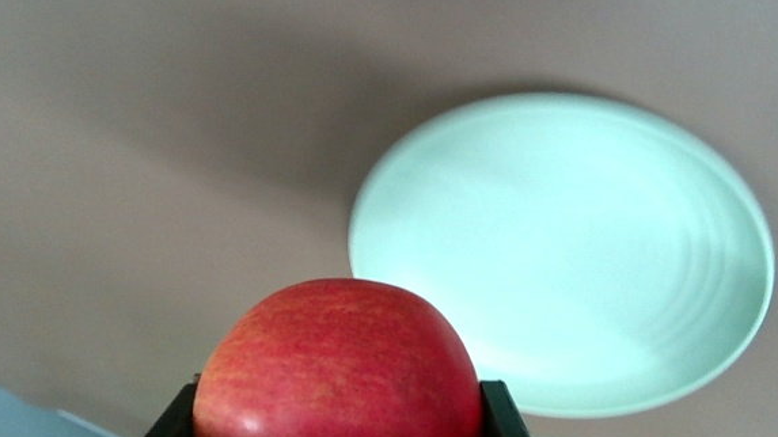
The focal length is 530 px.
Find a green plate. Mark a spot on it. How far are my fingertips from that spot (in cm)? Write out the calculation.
Where the fingertips would meet: at (346, 398), depth ≈ 16.4 cm
Green plate: at (589, 246), depth ≈ 29.1 cm
Ahead = object depth - fingertip depth = 29.1 - 16.4 = 12.7 cm
Right of the fingertips ≈ 12.7 cm
Down from the fingertips ≈ -3.8 cm
Total distance = √(ahead² + right² + down²) = √(12.7² + 12.7² + (-3.8)²) = 18.4 cm
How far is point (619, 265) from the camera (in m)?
0.291
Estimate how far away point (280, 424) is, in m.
0.113
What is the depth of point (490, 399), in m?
0.138
